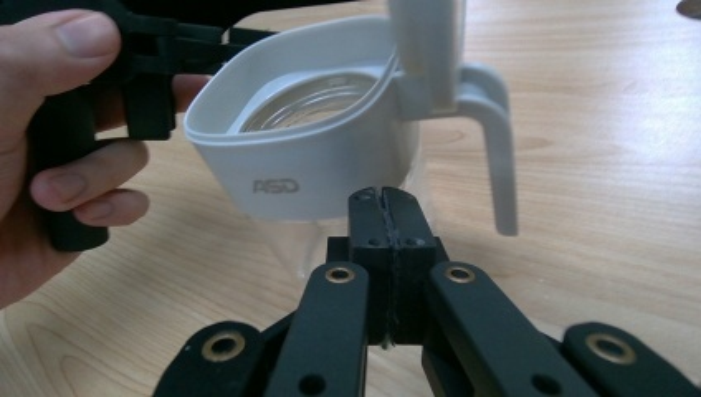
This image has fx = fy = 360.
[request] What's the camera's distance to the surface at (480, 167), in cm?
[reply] About 20.9 centimeters
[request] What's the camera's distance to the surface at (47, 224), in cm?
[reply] About 16.0 centimeters
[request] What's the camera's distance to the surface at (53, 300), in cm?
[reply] About 23.8 centimeters
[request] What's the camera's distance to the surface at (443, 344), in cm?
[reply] About 7.1 centimeters
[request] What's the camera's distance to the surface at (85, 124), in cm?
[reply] About 15.4 centimeters
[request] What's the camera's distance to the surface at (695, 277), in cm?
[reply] About 13.8 centimeters
